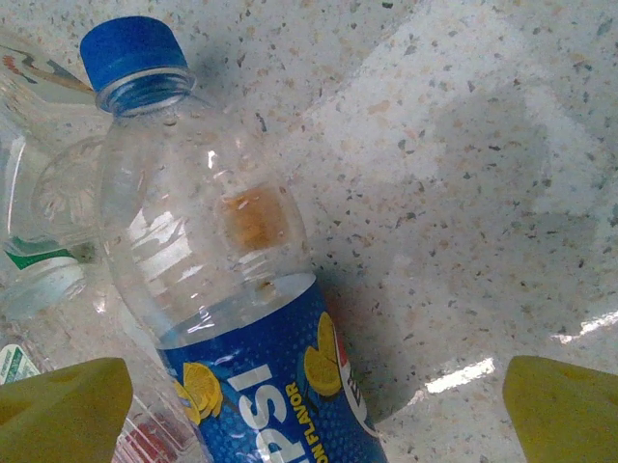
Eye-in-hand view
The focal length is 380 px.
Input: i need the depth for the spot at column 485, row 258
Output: Close to 124 mm.
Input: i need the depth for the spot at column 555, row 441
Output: Close to 76 mm.
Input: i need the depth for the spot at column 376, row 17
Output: Close to 120 mm.
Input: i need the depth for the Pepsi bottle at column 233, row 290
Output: Close to 110 mm.
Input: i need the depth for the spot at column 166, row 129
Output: Close to 120 mm.
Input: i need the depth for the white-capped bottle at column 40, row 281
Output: Close to 166 mm.
